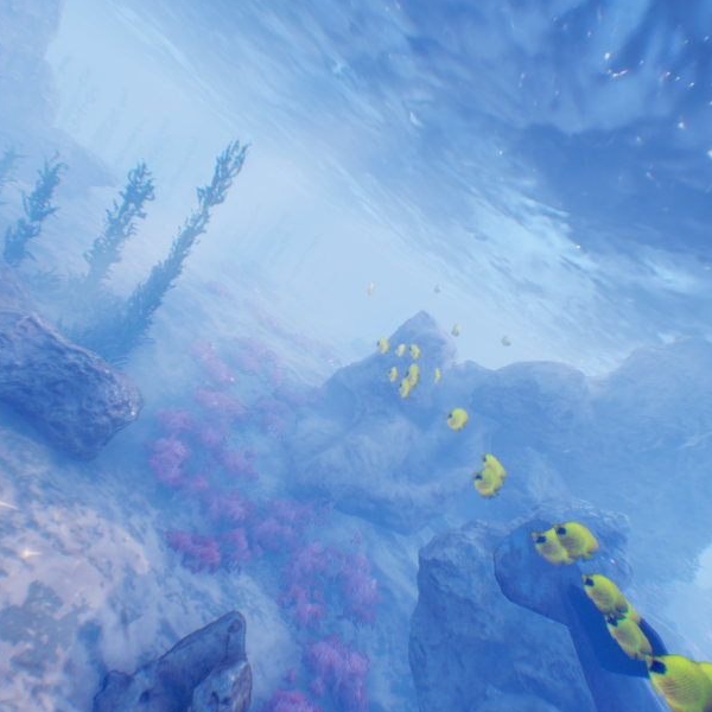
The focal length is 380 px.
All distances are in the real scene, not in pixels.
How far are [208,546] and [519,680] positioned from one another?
8459mm

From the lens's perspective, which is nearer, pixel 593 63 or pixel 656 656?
pixel 656 656

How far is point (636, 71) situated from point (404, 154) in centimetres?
1302

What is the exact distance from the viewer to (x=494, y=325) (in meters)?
56.7

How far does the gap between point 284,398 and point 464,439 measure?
8538 mm

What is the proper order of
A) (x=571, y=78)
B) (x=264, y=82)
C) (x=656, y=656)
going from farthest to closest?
(x=264, y=82) → (x=571, y=78) → (x=656, y=656)

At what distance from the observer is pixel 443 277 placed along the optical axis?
4668cm

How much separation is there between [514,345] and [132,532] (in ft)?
207

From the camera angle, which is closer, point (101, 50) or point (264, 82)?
point (264, 82)

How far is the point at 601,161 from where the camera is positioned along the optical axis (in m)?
10.6

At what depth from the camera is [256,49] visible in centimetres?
1943

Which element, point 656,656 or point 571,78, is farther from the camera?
point 571,78

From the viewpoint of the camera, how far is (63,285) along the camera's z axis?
14507 mm

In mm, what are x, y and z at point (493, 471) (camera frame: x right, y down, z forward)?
(2544, 2157, 7080)

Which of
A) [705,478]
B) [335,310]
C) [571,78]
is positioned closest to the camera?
[571,78]

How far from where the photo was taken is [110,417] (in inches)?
370

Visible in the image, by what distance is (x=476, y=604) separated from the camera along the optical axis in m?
9.72

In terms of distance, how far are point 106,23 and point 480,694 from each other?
2401 inches

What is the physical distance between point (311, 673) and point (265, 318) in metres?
21.1

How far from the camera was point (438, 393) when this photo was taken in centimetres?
1752

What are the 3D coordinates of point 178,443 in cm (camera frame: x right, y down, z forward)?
(-569, 280, 1210)

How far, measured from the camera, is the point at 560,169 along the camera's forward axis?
12.0 m

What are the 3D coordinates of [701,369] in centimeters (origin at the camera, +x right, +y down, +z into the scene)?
(1420, 57, 1574)
